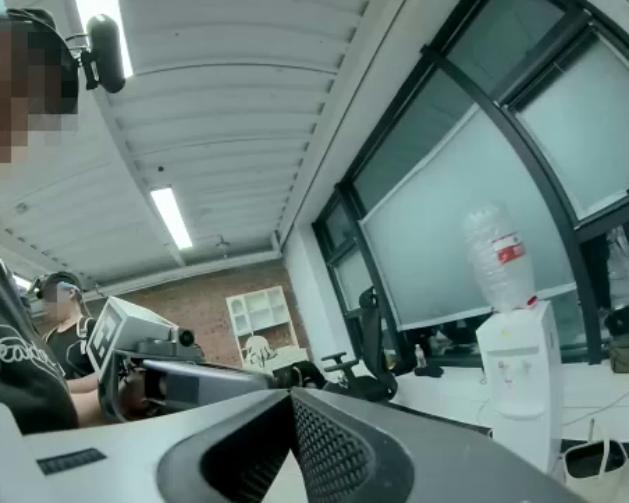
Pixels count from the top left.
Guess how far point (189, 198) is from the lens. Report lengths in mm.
Point (189, 198) sits about 2183 millimetres away.
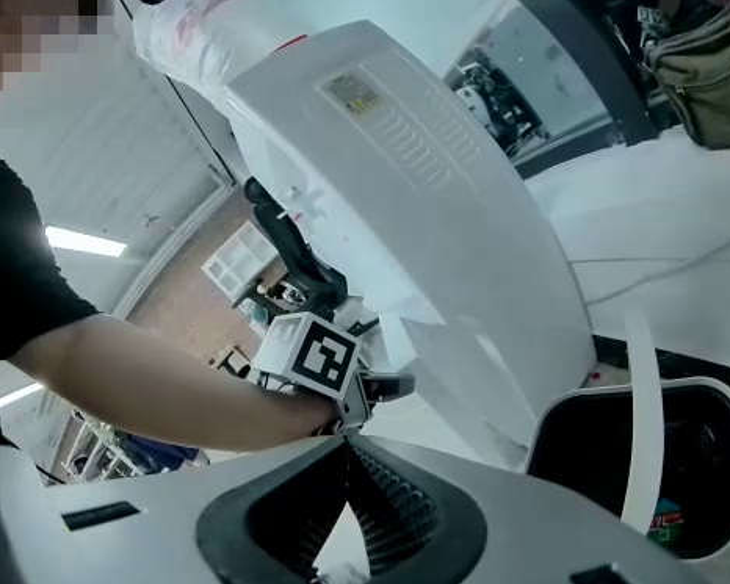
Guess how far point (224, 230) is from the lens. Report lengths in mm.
Point (224, 230) sits about 3233 millimetres away.
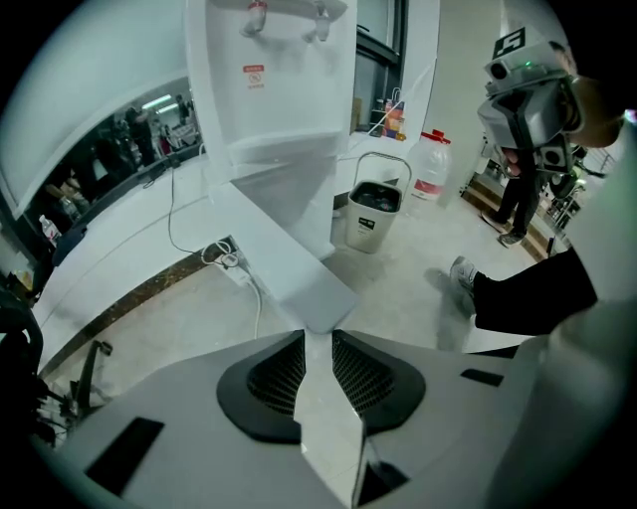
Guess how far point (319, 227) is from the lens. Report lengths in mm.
Point (319, 227) sits about 534 millimetres away.
